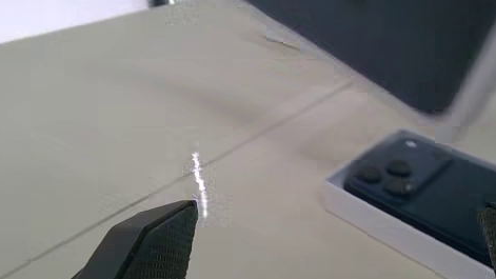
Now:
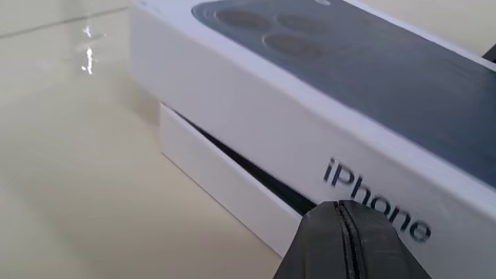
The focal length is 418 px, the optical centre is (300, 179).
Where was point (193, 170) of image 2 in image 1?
[343, 216]
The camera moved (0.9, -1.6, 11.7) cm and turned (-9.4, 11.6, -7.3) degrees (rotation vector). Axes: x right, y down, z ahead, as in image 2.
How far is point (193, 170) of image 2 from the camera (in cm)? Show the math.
Match in image 1: (343, 216)
Lens distortion: small
With the camera's turn undone = (343, 216) rotated by (9.4, -11.6, 7.3) degrees = (257, 147)
Parallax in x = 257 − 193 = 64 px
Pixels from centre = 257 − 300 = -43 px
Depth = (focal length × move right − pixels from centre × move ahead) / parallax = (418 × 0.9 − (-43) × 11.7) / 64 = (376.2 − (-503.1)) / 64 = 879.3 / 64 = 13.7 cm
